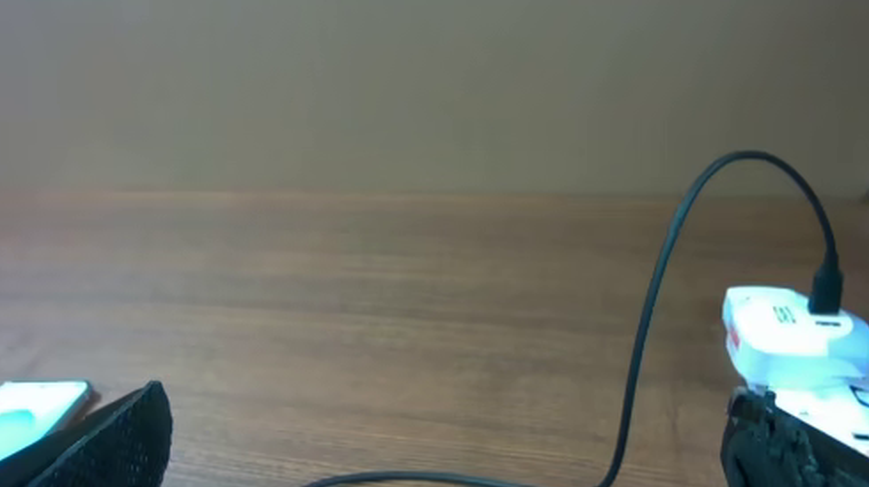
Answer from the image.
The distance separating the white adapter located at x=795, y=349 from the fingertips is 28 cm.
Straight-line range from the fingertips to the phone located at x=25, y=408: 39 cm.
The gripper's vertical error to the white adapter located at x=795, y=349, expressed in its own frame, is 12 cm down.
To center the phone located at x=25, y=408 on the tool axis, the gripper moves 27 cm left and 20 cm down.
